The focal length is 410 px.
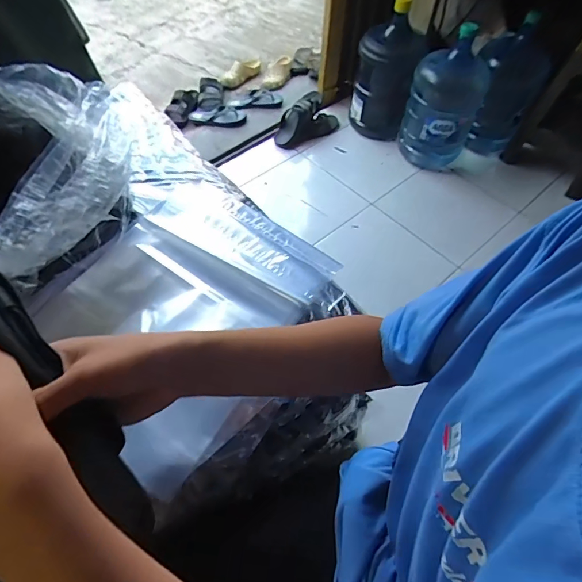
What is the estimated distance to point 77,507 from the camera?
19.7 cm

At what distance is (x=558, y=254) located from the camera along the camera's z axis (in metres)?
0.247

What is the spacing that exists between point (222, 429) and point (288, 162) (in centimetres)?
143.3

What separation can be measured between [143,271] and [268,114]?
4.870 ft

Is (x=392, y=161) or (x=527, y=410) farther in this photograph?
(x=392, y=161)

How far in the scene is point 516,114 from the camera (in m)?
1.509

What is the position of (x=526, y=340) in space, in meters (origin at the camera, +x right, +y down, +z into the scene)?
(0.135, 0.028, 0.236)

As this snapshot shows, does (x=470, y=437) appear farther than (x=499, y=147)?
No

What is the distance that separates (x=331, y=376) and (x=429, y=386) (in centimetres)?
8.3

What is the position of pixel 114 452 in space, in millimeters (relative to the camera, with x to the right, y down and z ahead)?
(-118, 108, 276)

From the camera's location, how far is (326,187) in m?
1.633

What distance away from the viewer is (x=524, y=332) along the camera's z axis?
0.241 metres

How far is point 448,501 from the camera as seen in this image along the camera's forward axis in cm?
26.6

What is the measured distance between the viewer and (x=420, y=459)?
1.110ft

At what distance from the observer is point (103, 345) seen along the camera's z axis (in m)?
0.290

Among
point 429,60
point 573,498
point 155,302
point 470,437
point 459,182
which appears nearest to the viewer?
point 573,498

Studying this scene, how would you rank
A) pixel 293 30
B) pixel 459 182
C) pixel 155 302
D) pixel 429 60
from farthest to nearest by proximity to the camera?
pixel 293 30
pixel 459 182
pixel 429 60
pixel 155 302

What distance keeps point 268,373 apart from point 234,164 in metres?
1.537

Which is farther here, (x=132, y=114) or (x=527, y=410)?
(x=132, y=114)

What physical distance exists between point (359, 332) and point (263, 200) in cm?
123.7

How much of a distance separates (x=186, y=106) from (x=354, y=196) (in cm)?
87.9

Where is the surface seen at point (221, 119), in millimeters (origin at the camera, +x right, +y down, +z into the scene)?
(-309, -762, 1838)

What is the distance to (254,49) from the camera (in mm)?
2296
